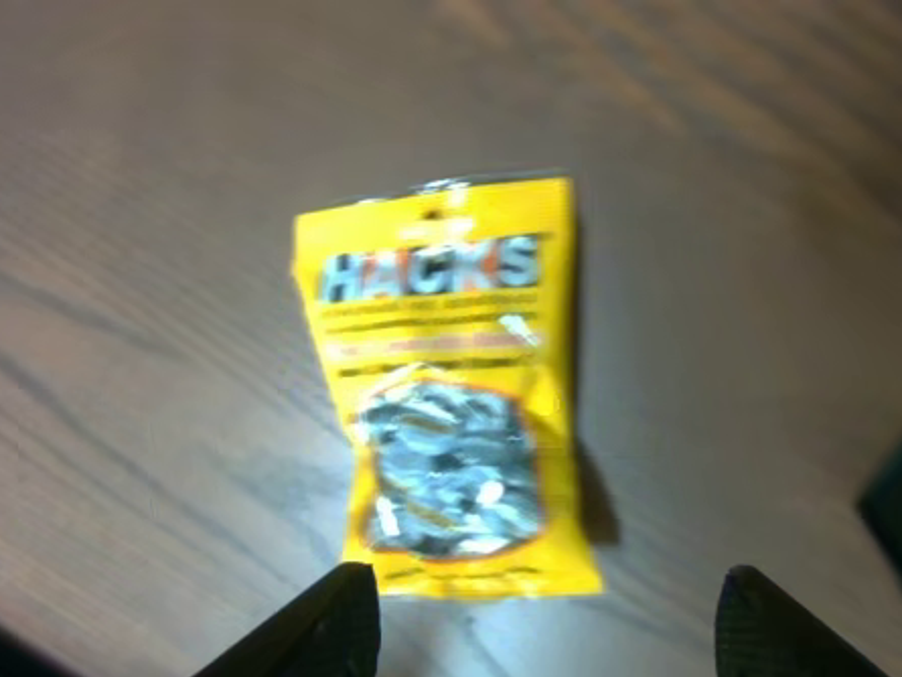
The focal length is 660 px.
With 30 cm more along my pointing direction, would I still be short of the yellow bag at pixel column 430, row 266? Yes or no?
no

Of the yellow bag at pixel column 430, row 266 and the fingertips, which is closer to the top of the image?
the yellow bag at pixel column 430, row 266

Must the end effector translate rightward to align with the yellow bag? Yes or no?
no

